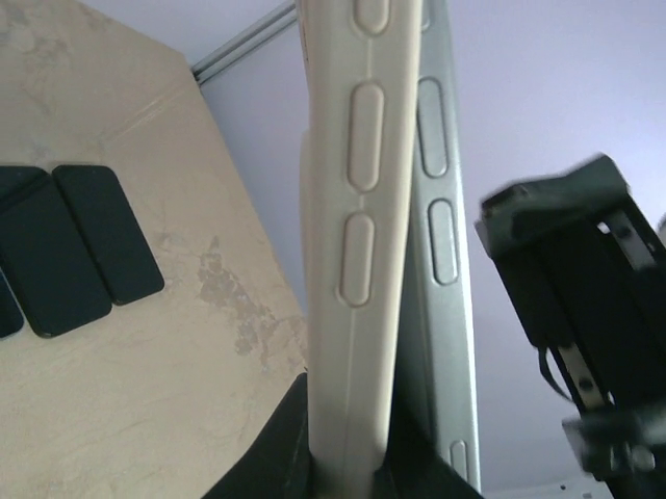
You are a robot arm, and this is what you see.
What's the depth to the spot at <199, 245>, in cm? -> 54.1 cm
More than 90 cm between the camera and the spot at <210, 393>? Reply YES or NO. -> NO
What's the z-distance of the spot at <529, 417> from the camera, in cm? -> 74.2 cm
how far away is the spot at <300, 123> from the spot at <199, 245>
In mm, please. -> 342 mm
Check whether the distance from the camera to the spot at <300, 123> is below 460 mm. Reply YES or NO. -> NO
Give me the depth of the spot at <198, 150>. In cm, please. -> 63.8 cm
